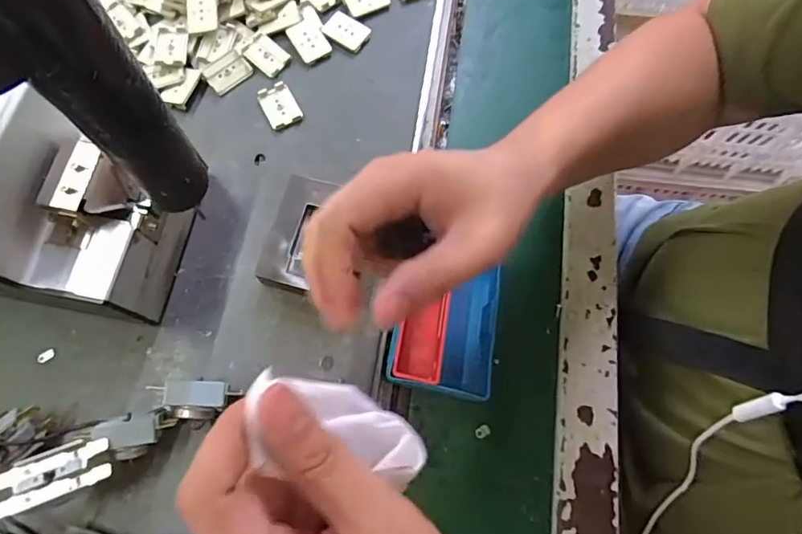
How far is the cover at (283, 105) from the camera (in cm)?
43.6
